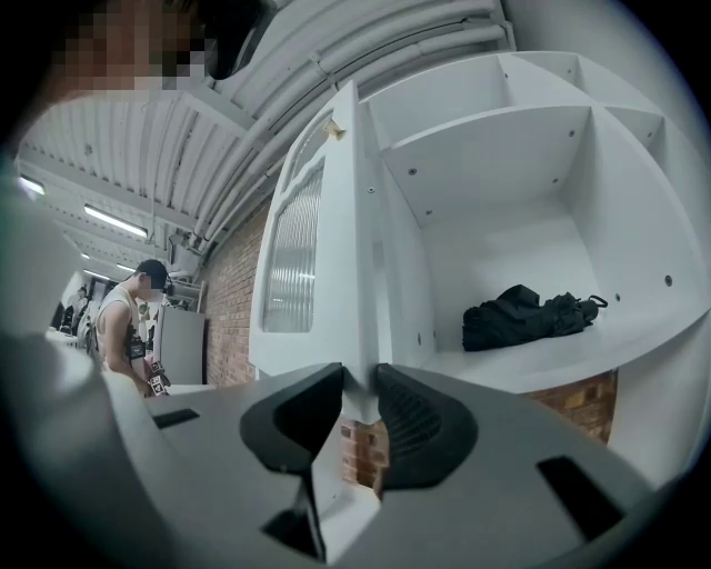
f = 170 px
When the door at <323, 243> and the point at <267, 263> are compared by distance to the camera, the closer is the door at <323, 243>.
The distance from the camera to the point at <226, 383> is one thousand sixty-six millimetres.
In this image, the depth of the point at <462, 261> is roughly three hundred forty-two millimetres.
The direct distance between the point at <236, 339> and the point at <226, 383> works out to four hundred seventy-seven millimetres.
